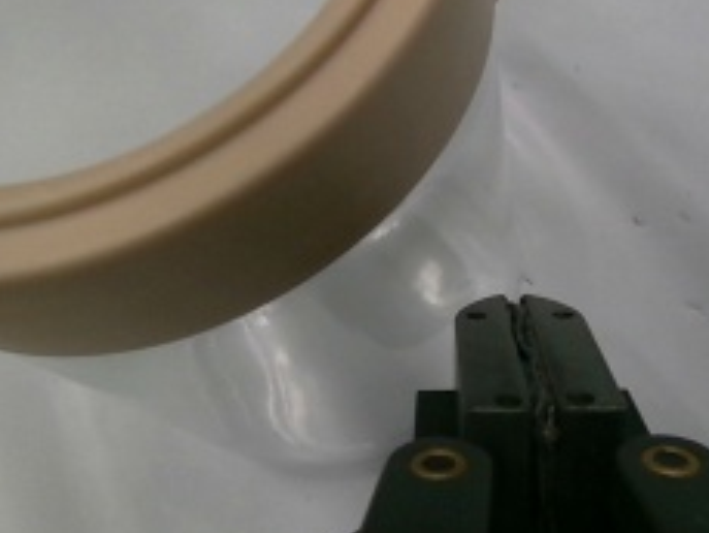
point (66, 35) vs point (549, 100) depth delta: 5.6 cm
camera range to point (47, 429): 16.1 cm
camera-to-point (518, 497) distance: 7.3 cm
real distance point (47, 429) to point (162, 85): 9.7 cm
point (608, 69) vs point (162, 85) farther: point (162, 85)
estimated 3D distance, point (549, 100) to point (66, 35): 14.7 cm
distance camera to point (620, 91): 15.9 cm
